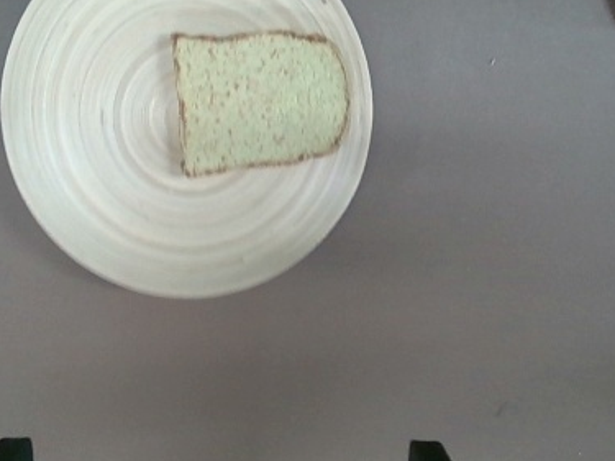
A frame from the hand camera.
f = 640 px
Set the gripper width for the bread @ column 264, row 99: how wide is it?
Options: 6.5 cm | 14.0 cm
14.0 cm
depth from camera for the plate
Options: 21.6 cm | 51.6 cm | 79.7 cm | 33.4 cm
51.6 cm
